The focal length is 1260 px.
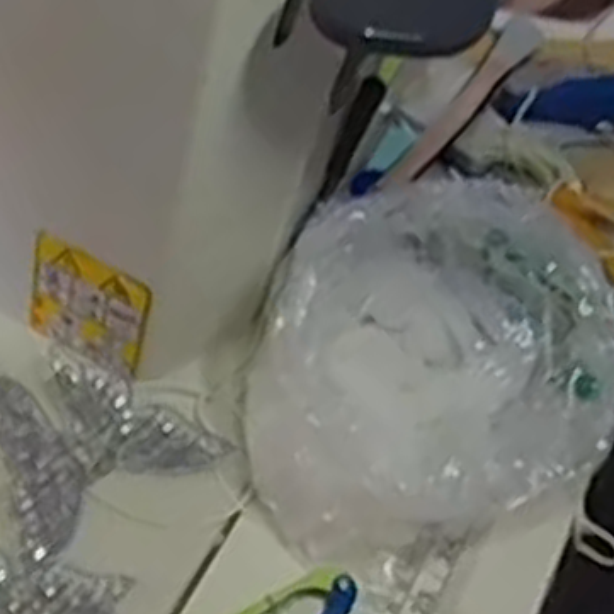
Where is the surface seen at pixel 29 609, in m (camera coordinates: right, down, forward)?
(-0.093, 0.102, 0.423)

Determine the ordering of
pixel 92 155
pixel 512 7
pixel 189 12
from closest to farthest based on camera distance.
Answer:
pixel 189 12 < pixel 92 155 < pixel 512 7

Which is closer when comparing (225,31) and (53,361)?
(225,31)

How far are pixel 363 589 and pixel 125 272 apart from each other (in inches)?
5.59

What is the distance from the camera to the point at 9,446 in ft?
1.518

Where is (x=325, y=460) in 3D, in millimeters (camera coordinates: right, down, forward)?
(6, 53, 436)

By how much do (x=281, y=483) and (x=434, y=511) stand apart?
0.198ft

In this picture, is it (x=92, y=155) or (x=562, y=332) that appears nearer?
(x=92, y=155)

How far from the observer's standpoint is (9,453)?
46.1cm

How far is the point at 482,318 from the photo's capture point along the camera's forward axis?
512 mm

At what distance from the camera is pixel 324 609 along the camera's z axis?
0.450m

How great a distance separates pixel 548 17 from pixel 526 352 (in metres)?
0.269

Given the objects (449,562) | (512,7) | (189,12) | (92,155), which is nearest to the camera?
(189,12)

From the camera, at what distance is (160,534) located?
46.1cm

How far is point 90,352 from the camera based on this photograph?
1.629ft

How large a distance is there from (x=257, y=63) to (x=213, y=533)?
0.178 m

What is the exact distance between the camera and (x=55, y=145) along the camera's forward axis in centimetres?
42.6

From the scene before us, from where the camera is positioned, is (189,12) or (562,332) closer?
(189,12)

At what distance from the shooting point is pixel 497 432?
1.605 ft

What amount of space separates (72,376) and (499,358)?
16.8cm

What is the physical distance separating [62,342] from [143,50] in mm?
156

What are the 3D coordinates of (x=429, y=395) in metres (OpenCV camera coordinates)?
(0.048, 0.035, 0.502)

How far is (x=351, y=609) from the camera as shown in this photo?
45.2 cm
